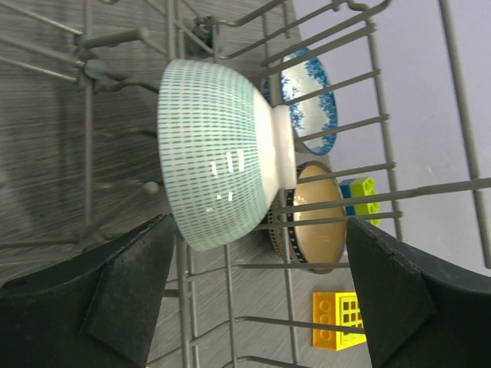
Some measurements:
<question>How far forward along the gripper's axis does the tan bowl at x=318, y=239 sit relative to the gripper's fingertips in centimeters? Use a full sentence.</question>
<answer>Looking down the gripper's axis, the fingertips are behind the tan bowl at x=318, y=239 by 10 cm.</answer>
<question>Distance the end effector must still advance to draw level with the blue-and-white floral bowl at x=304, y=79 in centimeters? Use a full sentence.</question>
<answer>The approach-axis offset between the TCP and the blue-and-white floral bowl at x=304, y=79 is 26 cm.</answer>
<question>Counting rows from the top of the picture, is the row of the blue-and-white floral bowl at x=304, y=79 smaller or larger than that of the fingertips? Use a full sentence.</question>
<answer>The row number is smaller for the blue-and-white floral bowl at x=304, y=79.</answer>
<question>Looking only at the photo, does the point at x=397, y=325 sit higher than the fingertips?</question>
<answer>No.</answer>
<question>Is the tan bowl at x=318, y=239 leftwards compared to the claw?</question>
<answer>No</answer>
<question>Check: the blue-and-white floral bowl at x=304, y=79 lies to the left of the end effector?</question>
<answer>No</answer>
